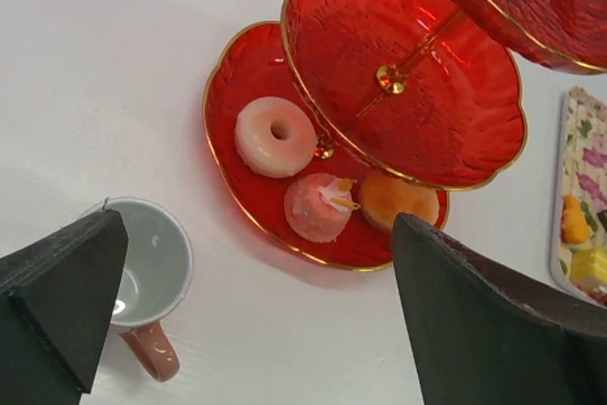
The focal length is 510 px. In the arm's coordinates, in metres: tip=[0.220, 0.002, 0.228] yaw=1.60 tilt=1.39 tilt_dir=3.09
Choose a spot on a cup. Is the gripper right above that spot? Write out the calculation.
Cup: at (156, 276)
Going straight down, the gripper lands at: (159, 311)
Gap right in the image ≈ 0.001 m
Gap up in the image ≈ 0.024 m
Image right, in the arm's axes = (cos(yaw), sin(yaw)) = (cos(1.60), sin(1.60)) = (-0.029, 1.000)
Image up, in the arm's axes = (-sin(yaw), cos(yaw)) = (-1.000, -0.029)
Move = gap right × image right + gap up × image up = 0.001 × (-0.029, 1.000) + 0.024 × (-1.000, -0.029) = (-0.024, 0.000) m
Target = tip + move = (0.220, 0.002) + (-0.024, 0.000) = (0.196, 0.002) m
Length of the move = √((-0.024)² + 0.000²) = 0.024 m
Lined up (within 0.02 m)? 0.024 ≥ 0.02, so no
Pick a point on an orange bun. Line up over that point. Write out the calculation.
Orange bun: at (386, 195)
Going straight down, the gripper lands at: (159, 311)
Gap right in the image ≈ 0.184 m
Gap up in the image ≈ 0.118 m
Image right, in the arm's axes = (cos(yaw), sin(yaw)) = (cos(1.60), sin(1.60)) = (-0.029, 1.000)
Image up, in the arm's axes = (-sin(yaw), cos(yaw)) = (-1.000, -0.029)
Move = gap right × image right + gap up × image up = 0.184 × (-0.029, 1.000) + 0.118 × (-1.000, -0.029) = (-0.123, 0.181) m
Target = tip + move = (0.220, 0.002) + (-0.123, 0.181) = (0.097, 0.183) m
Length of the move = √((-0.123)² + 0.181²) = 0.219 m
Lined up before moving (within 0.02 m)? 0.219 ≥ 0.02, so no
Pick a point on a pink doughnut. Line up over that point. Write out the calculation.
Pink doughnut: at (275, 134)
Going straight down, the gripper lands at: (159, 311)
Gap right in the image ≈ 0.091 m
Gap up in the image ≈ 0.163 m
Image right, in the arm's axes = (cos(yaw), sin(yaw)) = (cos(1.60), sin(1.60)) = (-0.029, 1.000)
Image up, in the arm's axes = (-sin(yaw), cos(yaw)) = (-1.000, -0.029)
Move = gap right × image right + gap up × image up = 0.091 × (-0.029, 1.000) + 0.163 × (-1.000, -0.029) = (-0.166, 0.086) m
Target = tip + move = (0.220, 0.002) + (-0.166, 0.086) = (0.054, 0.088) m
Length of the move = √((-0.166)² + 0.086²) = 0.187 m
Lined up before moving (within 0.02 m)? 0.187 ≥ 0.02, so no
